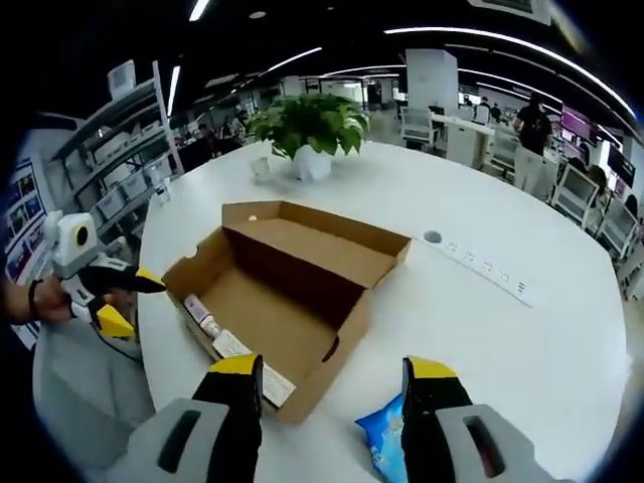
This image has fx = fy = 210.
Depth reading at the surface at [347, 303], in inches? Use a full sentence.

The surface at [347, 303] has a depth from the camera of 10.0 inches.

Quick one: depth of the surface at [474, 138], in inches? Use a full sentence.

The camera sees the surface at [474, 138] at a depth of 78.7 inches.

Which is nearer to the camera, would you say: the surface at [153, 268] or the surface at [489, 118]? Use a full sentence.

Between the surface at [153, 268] and the surface at [489, 118], the lens is nearest to the surface at [153, 268].

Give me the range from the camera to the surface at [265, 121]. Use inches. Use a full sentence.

In this image, the depth of the surface at [265, 121] is roughly 20.7 inches.

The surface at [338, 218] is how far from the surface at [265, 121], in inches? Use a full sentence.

The vector from the surface at [265, 121] to the surface at [338, 218] has a length of 16.6 inches.

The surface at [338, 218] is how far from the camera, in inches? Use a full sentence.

The distance between the lens and the surface at [338, 218] is 15.7 inches.

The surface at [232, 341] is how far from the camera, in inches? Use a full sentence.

The range from the camera to the surface at [232, 341] is 8.3 inches.

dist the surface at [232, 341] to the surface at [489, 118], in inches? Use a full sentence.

The vector from the surface at [232, 341] to the surface at [489, 118] has a length of 224.4 inches.

